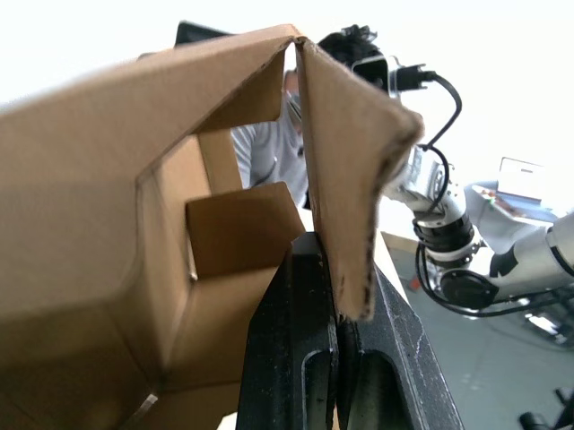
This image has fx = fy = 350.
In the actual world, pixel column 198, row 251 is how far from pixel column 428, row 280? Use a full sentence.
The 3D distance between pixel column 198, row 251 and pixel column 428, row 280 comes to 37.3 centimetres.
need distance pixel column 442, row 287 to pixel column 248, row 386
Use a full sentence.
distance from pixel column 442, row 287 to pixel column 248, row 386 is roughly 42.6 centimetres
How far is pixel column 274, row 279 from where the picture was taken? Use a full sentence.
Looking through the camera, pixel column 274, row 279 is about 7.3 centimetres away.
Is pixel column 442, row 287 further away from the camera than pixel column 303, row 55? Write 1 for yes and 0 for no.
1
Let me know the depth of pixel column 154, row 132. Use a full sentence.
The distance from the camera to pixel column 154, row 132 comes out to 5.8 centimetres.
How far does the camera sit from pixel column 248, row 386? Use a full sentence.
Pixel column 248, row 386 is at a depth of 5.6 centimetres.
